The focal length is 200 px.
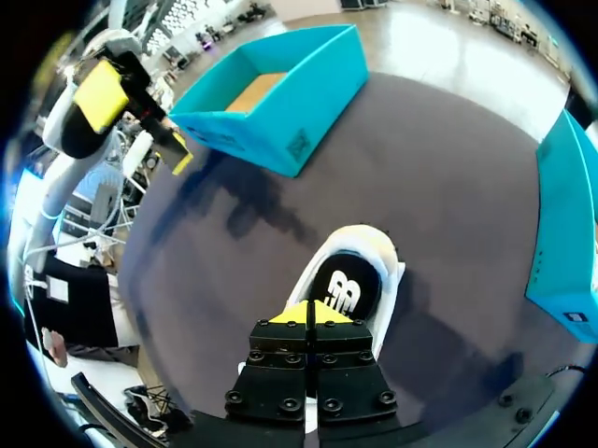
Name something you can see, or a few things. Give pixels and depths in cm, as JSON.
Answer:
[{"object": "shoe", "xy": [383, 280], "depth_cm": 13.4}, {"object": "dark insole", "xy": [343, 289], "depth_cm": 15.8}]

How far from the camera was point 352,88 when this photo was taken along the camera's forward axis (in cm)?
30.1

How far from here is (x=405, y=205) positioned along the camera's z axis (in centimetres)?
23.7

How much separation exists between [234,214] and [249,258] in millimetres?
88

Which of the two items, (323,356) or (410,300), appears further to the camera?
(410,300)

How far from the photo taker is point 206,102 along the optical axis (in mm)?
393

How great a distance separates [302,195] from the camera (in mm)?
292

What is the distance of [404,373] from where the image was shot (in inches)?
7.00

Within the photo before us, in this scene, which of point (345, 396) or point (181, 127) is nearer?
point (345, 396)

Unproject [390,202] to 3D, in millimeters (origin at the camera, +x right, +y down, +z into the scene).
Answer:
(104, -37, 246)

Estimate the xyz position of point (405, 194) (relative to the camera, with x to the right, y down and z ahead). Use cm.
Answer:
(12.5, -4.7, 24.2)

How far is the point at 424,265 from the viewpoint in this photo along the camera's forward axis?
0.21 m

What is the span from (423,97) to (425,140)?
12.4 cm

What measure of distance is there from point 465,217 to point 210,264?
1.353 ft

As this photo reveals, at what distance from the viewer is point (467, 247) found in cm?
19.4

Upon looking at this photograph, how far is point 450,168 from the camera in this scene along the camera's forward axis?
227 millimetres

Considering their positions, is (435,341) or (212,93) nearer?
(435,341)

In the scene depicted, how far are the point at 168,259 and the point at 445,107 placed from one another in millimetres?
670
